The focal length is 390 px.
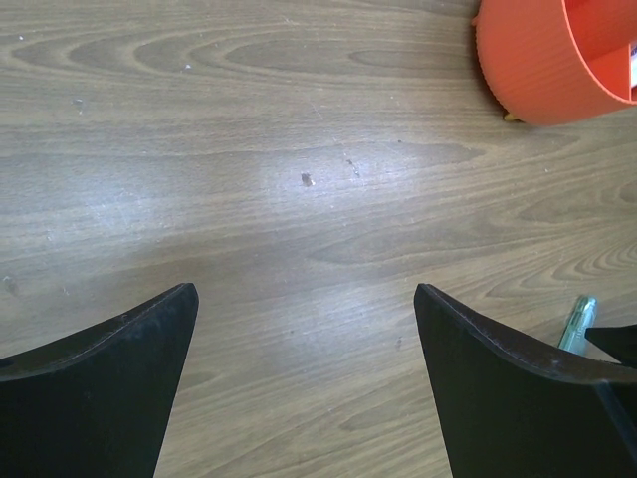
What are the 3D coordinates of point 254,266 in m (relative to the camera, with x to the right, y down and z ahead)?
(-0.047, 0.016, 0.274)

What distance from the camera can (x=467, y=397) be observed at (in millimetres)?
98

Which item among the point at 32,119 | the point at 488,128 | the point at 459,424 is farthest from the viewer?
the point at 488,128

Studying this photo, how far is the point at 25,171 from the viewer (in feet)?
0.728

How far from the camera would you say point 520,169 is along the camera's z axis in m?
0.372

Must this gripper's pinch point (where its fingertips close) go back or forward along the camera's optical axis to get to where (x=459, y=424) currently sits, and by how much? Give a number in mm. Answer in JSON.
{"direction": "back", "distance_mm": 45}

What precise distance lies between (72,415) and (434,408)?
319 millimetres

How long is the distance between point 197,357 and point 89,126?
160 millimetres

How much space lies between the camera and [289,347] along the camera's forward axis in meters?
0.285

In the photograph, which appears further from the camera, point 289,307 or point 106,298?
point 289,307

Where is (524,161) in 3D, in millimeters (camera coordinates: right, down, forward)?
(196, -79, 375)

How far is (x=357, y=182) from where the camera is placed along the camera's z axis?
0.305 metres

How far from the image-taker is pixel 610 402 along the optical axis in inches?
1.96

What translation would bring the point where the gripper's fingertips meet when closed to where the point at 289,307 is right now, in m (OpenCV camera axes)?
(-0.017, 0.028, 0.136)

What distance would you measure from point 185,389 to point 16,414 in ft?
0.690

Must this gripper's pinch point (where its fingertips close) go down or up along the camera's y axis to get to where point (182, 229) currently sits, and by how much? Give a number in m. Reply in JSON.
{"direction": "up", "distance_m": 0.028}

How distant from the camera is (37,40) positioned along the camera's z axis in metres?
0.223

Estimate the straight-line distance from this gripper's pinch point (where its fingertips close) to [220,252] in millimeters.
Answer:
132

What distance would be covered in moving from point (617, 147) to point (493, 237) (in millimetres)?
211

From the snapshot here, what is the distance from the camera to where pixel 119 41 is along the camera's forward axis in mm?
239

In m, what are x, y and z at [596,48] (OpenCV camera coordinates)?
(0.213, -0.151, 0.298)

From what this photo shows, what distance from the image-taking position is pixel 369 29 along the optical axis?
307 millimetres

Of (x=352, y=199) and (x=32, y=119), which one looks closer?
(x=32, y=119)

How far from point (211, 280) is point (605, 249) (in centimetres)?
42.1

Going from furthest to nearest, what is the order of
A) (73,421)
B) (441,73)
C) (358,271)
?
(441,73) > (358,271) > (73,421)

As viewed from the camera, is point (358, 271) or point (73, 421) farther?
point (358, 271)

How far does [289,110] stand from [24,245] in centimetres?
18.7
